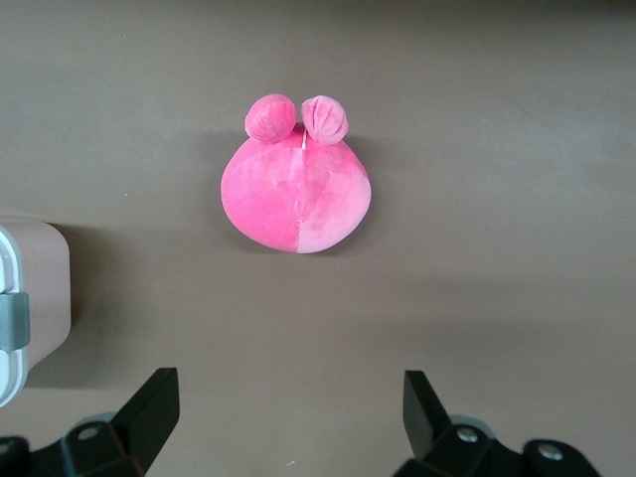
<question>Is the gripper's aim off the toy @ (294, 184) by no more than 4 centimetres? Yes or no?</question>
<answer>No</answer>
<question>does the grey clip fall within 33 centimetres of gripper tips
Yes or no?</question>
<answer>No</answer>
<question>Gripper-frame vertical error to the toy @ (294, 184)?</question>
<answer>Up by 9.0 centimetres</answer>
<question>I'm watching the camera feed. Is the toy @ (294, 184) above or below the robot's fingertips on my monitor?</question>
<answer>Above</answer>
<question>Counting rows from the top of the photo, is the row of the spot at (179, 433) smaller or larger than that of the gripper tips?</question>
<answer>Larger</answer>
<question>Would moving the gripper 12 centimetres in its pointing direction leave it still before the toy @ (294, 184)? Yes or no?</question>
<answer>Yes</answer>
